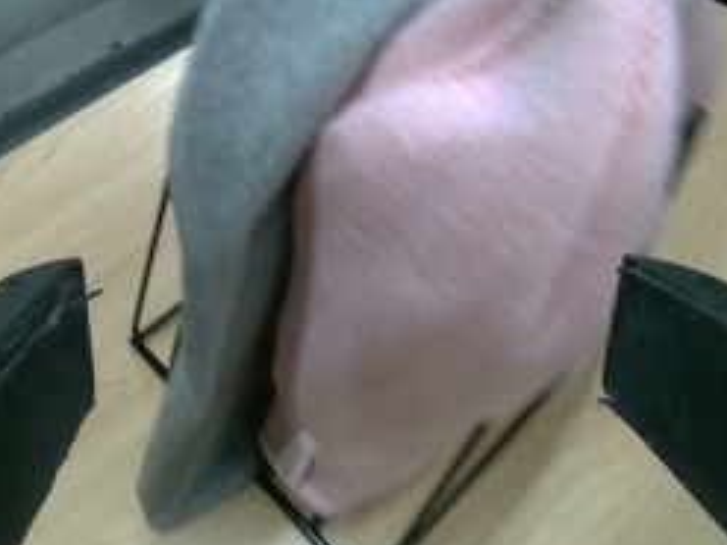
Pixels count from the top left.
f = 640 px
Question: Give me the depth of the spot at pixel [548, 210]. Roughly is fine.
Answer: Estimated at 14 cm.

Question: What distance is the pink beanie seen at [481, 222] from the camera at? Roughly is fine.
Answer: Looks like 14 cm.

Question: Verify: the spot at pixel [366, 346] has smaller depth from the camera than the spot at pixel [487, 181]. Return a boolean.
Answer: false

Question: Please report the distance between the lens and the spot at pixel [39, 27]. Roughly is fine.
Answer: Its depth is about 142 cm.

